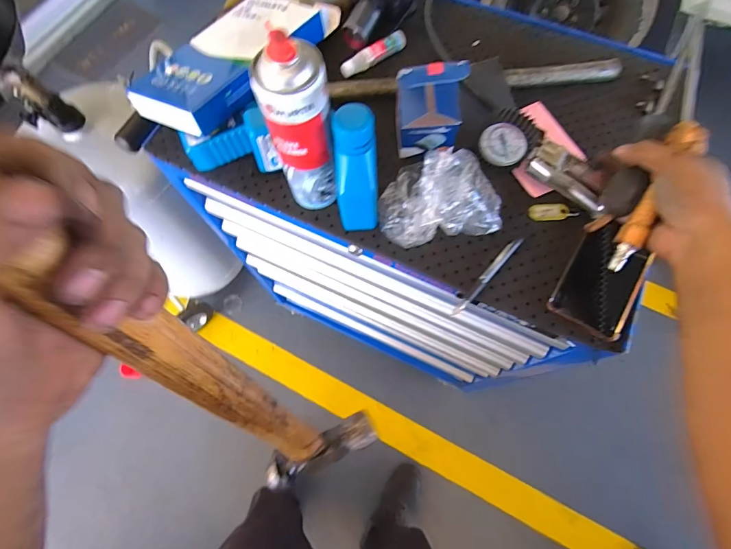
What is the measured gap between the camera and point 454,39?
59.1cm

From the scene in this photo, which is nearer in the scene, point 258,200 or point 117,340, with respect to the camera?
point 117,340

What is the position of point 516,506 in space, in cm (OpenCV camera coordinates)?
(48.9, 75.0, 124.7)

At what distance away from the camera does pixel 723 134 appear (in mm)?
1459

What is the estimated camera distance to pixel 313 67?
339 mm

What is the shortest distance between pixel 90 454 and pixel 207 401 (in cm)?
130.4

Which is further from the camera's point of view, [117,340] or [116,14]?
[116,14]

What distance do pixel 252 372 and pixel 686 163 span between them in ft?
4.300

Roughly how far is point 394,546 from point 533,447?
75.3 centimetres

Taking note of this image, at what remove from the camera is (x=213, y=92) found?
1.534 ft

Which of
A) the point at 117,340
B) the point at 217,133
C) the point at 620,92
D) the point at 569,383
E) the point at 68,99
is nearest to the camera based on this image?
the point at 117,340

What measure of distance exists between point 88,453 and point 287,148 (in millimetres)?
1310

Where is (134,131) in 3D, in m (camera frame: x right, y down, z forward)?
(-0.351, -0.218, 0.587)

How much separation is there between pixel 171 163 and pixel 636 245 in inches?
22.41

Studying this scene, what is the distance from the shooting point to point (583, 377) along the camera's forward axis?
1188 mm

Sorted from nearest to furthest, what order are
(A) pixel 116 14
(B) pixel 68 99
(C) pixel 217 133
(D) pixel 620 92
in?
(C) pixel 217 133
(D) pixel 620 92
(B) pixel 68 99
(A) pixel 116 14

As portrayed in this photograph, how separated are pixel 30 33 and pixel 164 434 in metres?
1.805

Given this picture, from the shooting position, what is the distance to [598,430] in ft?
3.772

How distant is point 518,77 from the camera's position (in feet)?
1.776

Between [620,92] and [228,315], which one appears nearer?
[620,92]

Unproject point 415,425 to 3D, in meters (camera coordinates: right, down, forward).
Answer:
(0.172, 0.522, 1.332)

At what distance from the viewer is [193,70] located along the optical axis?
48.4 centimetres

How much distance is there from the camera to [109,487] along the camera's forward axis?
4.024ft
